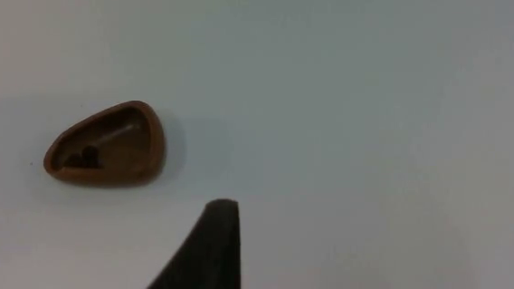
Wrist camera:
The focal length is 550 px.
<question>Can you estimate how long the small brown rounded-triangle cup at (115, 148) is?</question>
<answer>~9.3 centimeters</answer>
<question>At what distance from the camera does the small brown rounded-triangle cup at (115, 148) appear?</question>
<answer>~45.8 centimeters</answer>
